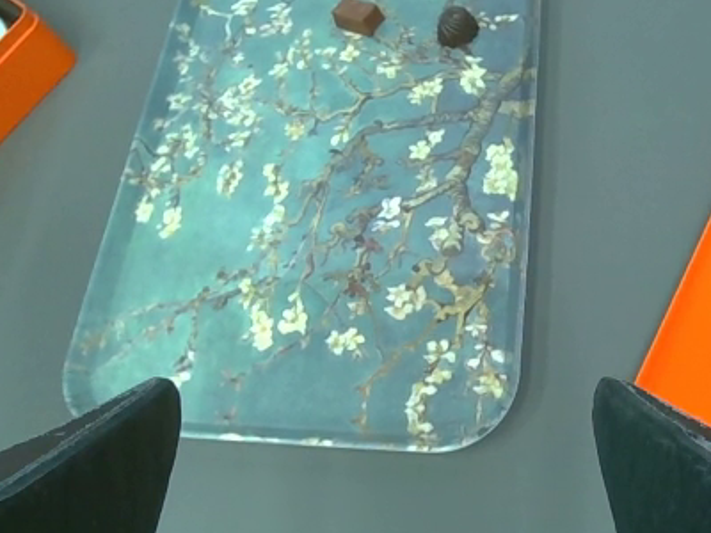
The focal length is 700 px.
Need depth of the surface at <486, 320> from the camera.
40.5 centimetres

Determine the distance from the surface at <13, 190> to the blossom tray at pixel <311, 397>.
35.5 centimetres

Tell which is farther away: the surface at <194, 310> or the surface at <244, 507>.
the surface at <194, 310>

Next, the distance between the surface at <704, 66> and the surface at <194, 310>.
36.9 centimetres

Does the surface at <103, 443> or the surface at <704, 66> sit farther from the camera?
the surface at <704, 66>

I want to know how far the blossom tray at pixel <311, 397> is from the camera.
42.3 centimetres

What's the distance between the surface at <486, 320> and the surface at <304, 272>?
12.7 centimetres

